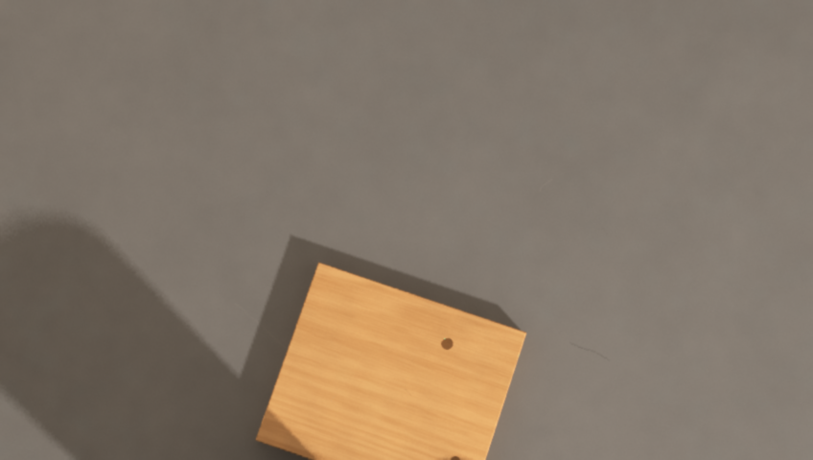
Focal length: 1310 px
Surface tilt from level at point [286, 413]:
0°
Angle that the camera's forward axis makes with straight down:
10°
